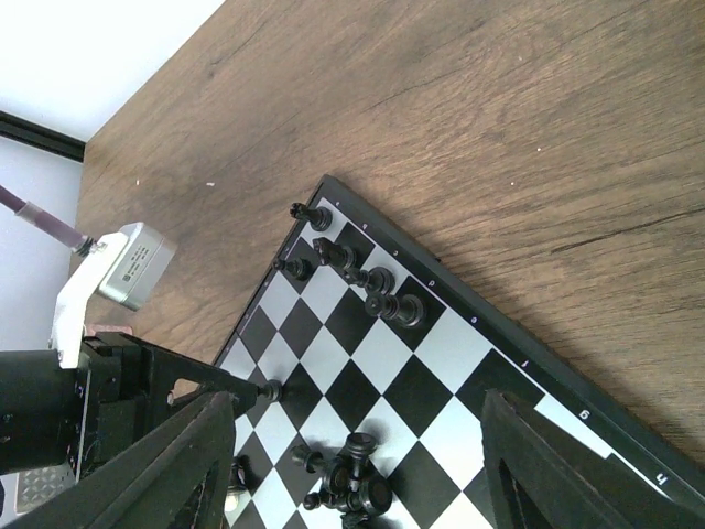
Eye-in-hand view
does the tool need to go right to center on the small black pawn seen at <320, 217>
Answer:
no
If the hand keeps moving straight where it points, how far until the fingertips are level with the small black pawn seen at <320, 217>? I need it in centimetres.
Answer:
Looks like 20.5 cm.
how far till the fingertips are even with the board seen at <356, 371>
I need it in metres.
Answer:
That'd be 0.136 m.
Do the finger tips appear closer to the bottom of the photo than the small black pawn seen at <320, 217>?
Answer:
Yes.
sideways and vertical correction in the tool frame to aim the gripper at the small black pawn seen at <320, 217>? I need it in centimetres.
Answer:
Move 2.5 cm to the left and 2.3 cm down.
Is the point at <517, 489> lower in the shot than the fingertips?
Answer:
Yes.
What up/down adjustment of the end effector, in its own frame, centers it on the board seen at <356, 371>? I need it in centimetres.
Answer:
The gripper's vertical error to the board seen at <356, 371>, expressed in its own frame, is 9.7 cm down.
